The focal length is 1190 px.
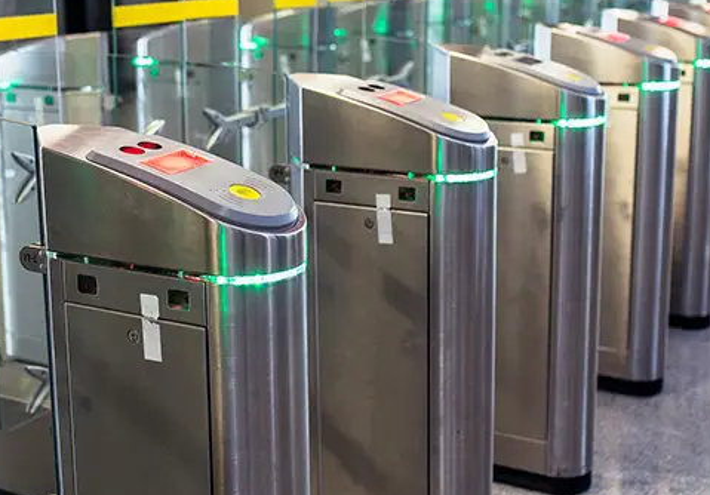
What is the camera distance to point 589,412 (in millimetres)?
3201

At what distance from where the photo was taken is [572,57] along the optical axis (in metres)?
3.72

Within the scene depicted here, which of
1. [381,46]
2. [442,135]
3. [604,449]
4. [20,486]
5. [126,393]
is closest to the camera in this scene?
[126,393]

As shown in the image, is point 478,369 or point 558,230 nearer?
point 478,369

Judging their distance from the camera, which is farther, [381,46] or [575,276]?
[381,46]

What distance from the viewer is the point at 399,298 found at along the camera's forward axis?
2.48m

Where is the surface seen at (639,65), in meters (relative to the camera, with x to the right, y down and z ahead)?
(0.85, -0.55, 3.63)

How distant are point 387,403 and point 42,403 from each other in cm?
77

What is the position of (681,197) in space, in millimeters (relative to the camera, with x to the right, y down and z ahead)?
(1172, -181, 4380)

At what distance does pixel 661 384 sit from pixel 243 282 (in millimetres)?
2468

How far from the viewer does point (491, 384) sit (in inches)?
101

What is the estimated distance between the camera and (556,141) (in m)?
3.04

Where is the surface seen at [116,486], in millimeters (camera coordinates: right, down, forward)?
(-400, 402, 1992)

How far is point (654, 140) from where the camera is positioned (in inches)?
144

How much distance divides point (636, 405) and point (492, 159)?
1664 mm

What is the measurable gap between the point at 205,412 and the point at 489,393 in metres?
0.88

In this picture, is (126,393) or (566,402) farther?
(566,402)

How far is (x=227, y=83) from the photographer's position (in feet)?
13.2

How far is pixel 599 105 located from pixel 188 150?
1417 millimetres

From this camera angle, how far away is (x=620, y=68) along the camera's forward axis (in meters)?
3.67

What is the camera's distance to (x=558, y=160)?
304 centimetres

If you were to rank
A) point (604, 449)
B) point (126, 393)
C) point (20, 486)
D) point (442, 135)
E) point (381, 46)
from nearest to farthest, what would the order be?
point (126, 393) → point (442, 135) → point (20, 486) → point (604, 449) → point (381, 46)

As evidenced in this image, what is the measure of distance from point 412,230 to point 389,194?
0.28ft
